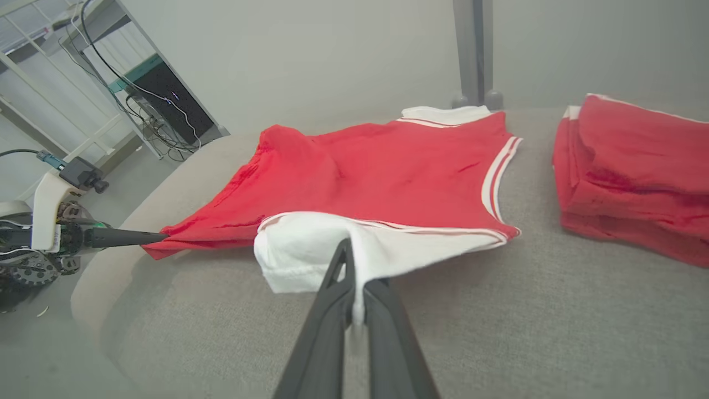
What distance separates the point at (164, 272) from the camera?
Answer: 38.8 cm
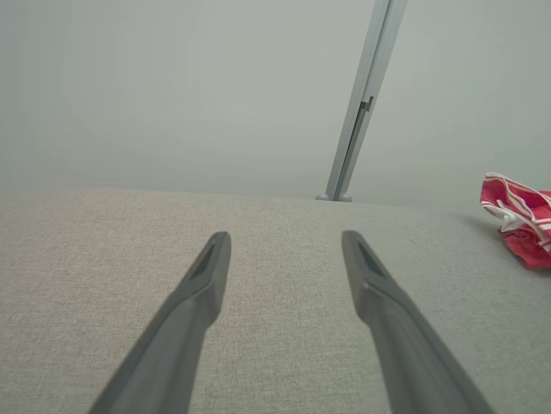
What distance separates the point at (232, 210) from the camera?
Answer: 39.3 cm
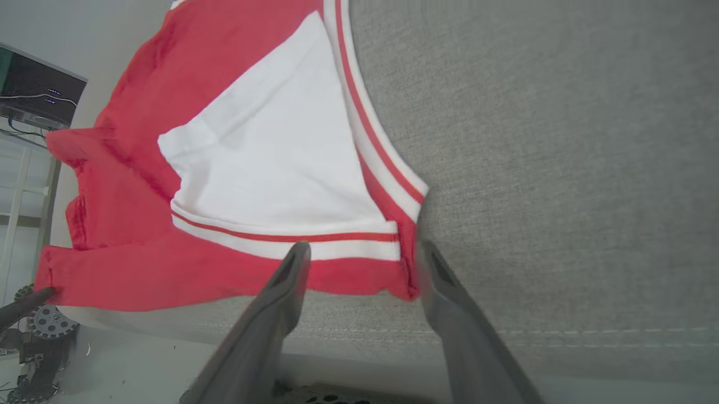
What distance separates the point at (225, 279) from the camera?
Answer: 17.5 cm
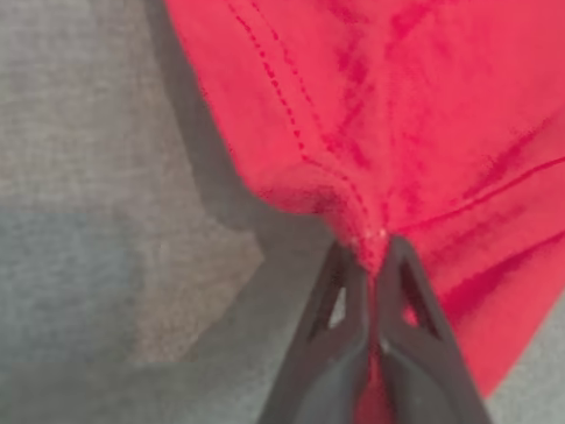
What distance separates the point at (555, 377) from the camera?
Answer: 17.0 cm
